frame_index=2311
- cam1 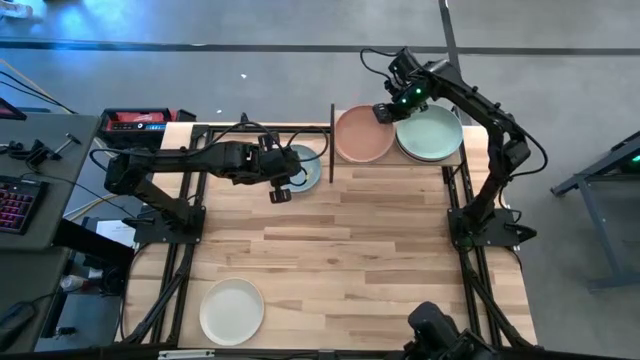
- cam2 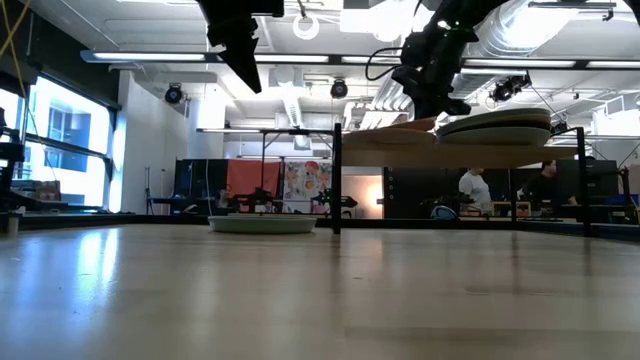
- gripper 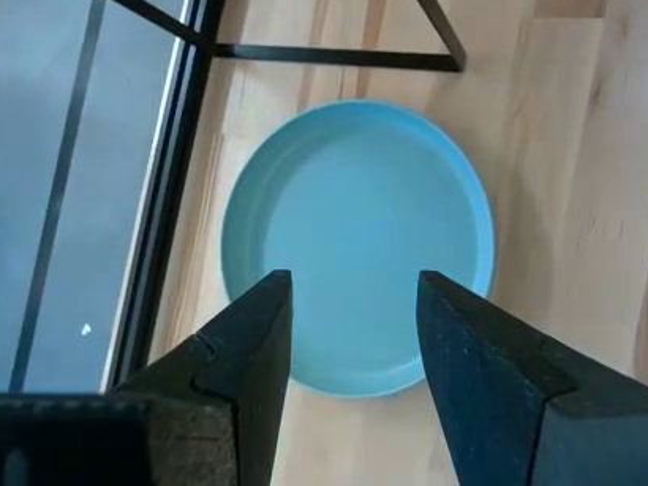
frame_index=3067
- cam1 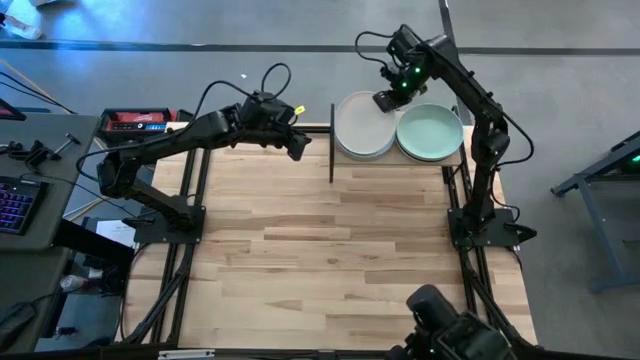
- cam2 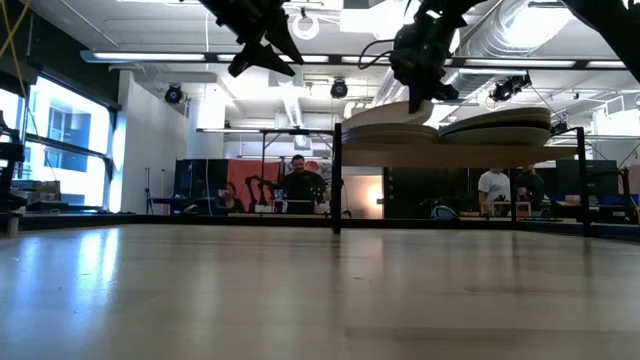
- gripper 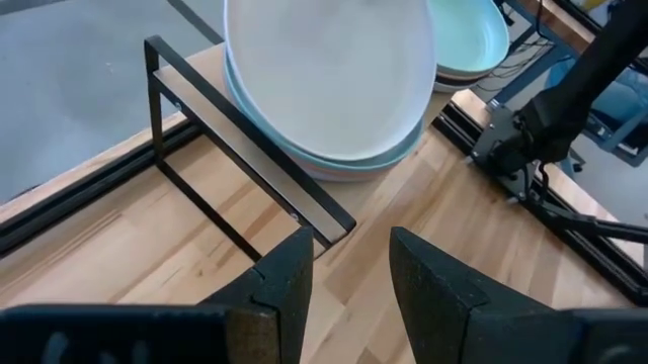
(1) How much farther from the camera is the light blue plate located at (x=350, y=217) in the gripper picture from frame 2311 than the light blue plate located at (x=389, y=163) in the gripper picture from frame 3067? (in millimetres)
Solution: 67 mm
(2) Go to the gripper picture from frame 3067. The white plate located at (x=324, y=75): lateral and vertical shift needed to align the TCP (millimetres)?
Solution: Left 12 mm; up 48 mm
